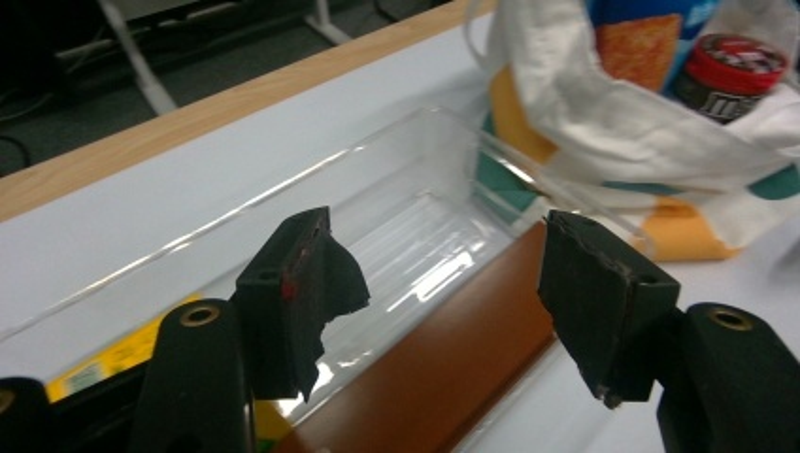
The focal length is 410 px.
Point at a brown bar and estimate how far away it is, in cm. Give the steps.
Location: (416, 402)
Endpoints: (407, 336), (477, 419)
Size in pixels = √((477 - 407)² + (419 - 336)²) = 109 px
Real size ≈ 4.5 cm
Distance from the camera = focal length · real size / size in pixels = 410 · 4.5 / 109 = 16.9 cm
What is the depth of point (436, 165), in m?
0.35
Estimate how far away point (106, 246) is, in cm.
29.7
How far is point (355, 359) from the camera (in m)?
0.24
